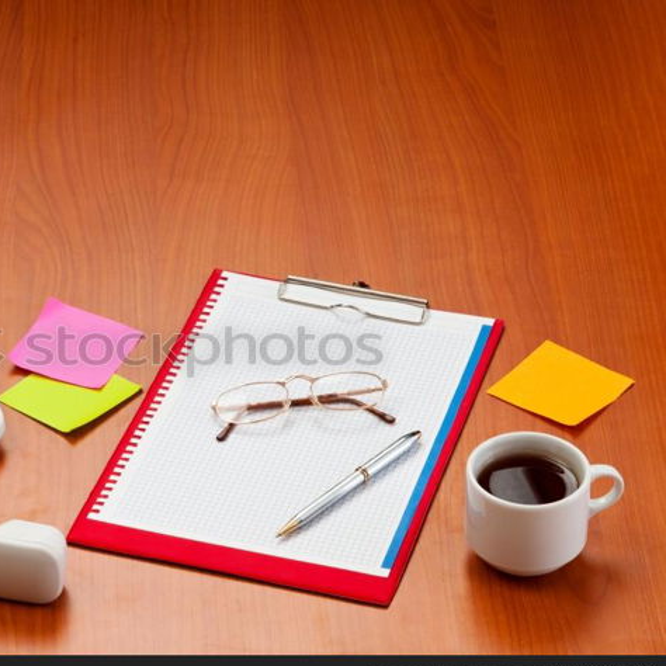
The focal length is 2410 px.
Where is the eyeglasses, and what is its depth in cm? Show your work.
Position in the image: (319, 396)
Edges: (212, 408), (388, 385)
Apparent size = √((388 - 212)² + (408 - 385)²) = 177 px
True size ≈ 12.7 cm
Depth = focal length · true size / apparent size = 2410 · 12.7 / 177 = 172.9 cm
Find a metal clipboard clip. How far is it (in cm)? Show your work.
Position in the image: (354, 299)
Edges: (280, 285), (427, 312)
Apparent size = √((427 - 280)² + (312 - 285)²) = 149 px
True size ≈ 11.3 cm
Depth = focal length · true size / apparent size = 2410 · 11.3 / 149 = 182.8 cm
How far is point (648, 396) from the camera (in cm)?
171.6
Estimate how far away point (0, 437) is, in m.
1.694
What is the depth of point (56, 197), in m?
1.952
